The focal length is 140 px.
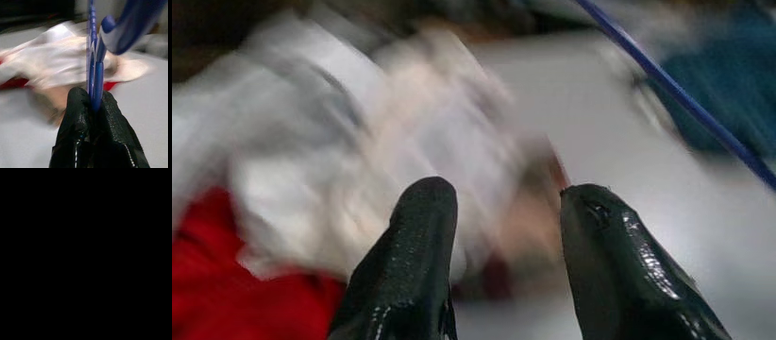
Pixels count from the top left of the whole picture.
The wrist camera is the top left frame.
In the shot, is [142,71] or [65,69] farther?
[142,71]

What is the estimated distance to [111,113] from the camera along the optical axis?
6.6cm

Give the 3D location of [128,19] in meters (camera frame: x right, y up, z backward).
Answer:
(0.014, 0.021, -0.045)

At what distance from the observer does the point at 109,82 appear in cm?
37.2

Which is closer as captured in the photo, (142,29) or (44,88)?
(142,29)

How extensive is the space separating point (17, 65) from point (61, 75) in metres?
0.097

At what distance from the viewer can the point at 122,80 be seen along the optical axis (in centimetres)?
39.1

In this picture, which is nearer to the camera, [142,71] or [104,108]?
[104,108]

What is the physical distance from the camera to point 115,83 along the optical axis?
0.375m

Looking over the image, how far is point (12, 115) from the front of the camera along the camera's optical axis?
10.25 inches

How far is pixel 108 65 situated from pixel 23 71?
0.198 metres

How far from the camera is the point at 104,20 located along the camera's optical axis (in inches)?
2.45

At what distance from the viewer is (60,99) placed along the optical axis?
27.6cm

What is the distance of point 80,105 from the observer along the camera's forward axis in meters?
0.068

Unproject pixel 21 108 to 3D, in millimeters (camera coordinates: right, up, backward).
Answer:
(-123, -49, -277)

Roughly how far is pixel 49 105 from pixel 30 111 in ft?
0.124

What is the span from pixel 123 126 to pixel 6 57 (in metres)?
0.337

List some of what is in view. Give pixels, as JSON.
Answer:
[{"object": "blue hanger", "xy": [94, 66]}]
